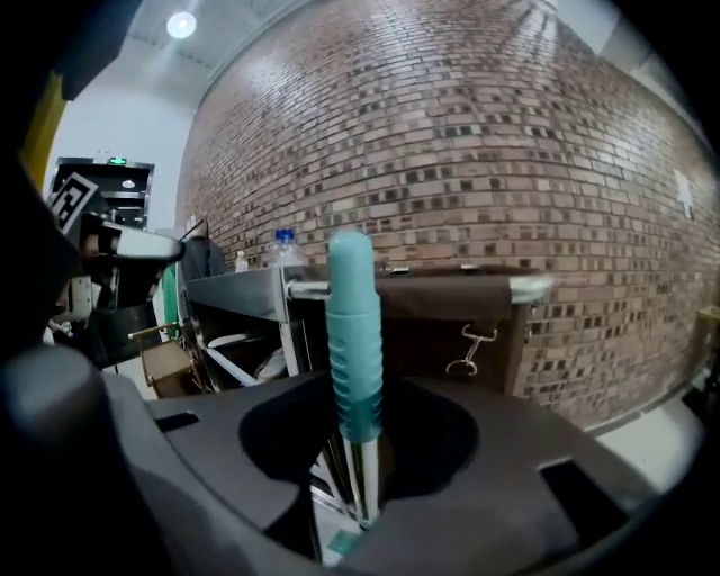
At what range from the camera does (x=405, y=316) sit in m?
0.149

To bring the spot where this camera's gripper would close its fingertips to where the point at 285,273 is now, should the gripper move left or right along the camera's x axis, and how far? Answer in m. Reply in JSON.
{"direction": "left", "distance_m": 0.088}

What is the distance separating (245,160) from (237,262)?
2.948 feet

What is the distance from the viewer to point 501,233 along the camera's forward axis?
1.571 ft

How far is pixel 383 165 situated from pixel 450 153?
267mm

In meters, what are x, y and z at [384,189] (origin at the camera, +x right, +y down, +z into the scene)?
(0.092, -0.386, 0.623)

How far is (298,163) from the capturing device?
0.771 metres

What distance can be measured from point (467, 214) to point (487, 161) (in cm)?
22.6

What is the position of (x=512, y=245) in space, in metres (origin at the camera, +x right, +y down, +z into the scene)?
(0.523, -0.141, 0.468)

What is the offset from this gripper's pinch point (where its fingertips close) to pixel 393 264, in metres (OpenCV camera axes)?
(0.133, -0.138, 0.548)

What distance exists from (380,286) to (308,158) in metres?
0.932

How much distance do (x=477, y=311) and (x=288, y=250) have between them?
10.64 inches

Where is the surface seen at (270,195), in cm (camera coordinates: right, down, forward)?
(-54.2, -55.0, 88.6)

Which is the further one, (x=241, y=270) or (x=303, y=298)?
(x=241, y=270)

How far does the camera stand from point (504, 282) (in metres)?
0.120

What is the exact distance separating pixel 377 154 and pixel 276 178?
24.71 inches

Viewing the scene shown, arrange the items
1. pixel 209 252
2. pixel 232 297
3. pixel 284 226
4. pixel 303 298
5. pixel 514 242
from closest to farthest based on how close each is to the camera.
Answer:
pixel 303 298 < pixel 232 297 < pixel 514 242 < pixel 284 226 < pixel 209 252

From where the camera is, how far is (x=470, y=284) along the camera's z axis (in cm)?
13.0

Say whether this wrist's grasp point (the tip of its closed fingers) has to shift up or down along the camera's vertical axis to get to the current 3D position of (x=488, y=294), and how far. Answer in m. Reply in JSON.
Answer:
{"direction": "up", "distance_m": 0.047}

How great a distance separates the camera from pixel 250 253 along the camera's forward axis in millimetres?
1039

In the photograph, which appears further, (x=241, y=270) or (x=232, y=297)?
(x=241, y=270)

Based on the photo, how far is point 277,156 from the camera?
0.831m

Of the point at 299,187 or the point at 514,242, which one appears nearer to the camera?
the point at 514,242

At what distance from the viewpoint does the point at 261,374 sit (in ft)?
1.294

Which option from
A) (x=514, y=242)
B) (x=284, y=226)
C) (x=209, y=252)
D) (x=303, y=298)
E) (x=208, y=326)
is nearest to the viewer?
(x=303, y=298)

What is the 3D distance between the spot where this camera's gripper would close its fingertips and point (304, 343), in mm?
138

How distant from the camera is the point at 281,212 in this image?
0.862 m
